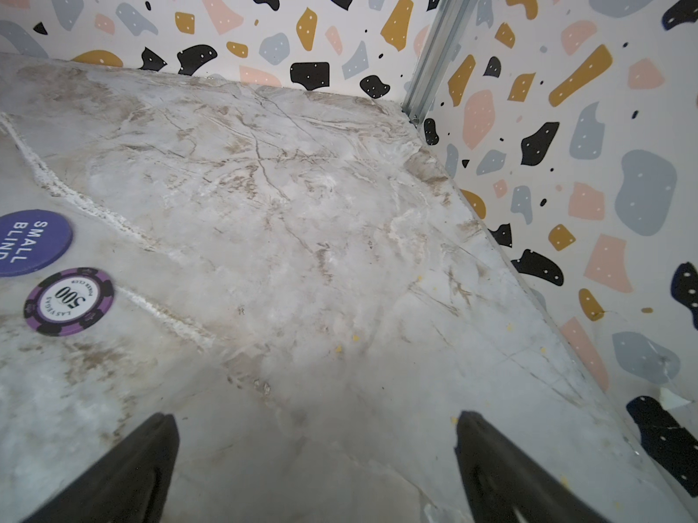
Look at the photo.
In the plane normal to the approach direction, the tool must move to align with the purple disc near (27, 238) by 7 in to the left and 1 in up.
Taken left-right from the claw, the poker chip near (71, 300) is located 5 in to the left.
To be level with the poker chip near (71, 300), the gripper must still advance 3 in.
